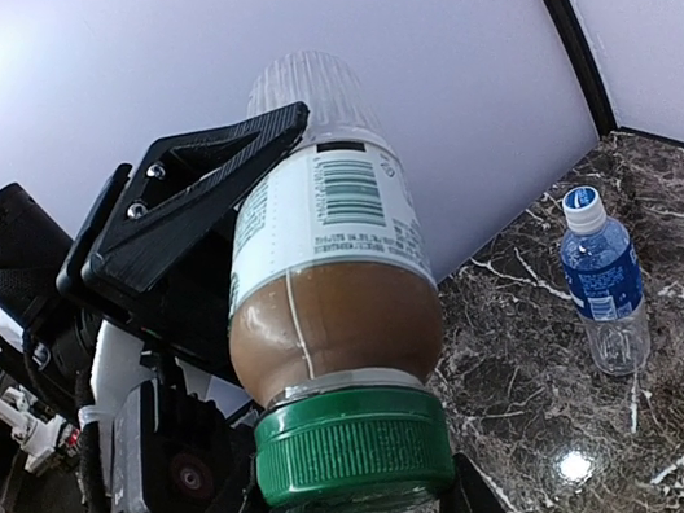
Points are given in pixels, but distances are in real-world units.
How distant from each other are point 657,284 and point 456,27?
1.425 ft

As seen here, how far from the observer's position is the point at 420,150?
0.618 meters

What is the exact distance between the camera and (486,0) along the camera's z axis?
558mm

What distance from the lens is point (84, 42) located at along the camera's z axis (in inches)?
17.26

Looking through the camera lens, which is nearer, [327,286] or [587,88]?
[327,286]

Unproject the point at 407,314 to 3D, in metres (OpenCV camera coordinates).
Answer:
(0.014, 0.012, 0.092)

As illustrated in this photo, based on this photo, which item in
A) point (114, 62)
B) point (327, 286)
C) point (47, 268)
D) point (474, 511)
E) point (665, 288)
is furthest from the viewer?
point (114, 62)

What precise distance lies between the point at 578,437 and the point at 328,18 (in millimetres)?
559

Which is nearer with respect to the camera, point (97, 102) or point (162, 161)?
point (162, 161)

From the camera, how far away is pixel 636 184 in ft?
1.739

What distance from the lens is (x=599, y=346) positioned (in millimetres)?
363

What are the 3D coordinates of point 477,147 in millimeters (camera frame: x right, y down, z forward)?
(206, -167, 641)

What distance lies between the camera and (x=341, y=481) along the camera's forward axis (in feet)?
0.223

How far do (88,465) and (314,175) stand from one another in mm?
111

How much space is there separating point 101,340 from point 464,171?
594 mm

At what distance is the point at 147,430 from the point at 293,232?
0.072 metres

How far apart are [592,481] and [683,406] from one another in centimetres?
11.0

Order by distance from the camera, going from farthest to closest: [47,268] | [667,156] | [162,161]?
[667,156] → [47,268] → [162,161]

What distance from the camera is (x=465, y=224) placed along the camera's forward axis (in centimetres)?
68.4

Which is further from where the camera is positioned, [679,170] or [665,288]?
[679,170]

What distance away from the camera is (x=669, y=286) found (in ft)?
1.311

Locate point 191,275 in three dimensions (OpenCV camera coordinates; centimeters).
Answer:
(-5.5, 0.7, 15.4)

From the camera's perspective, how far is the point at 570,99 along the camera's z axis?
25.91 inches
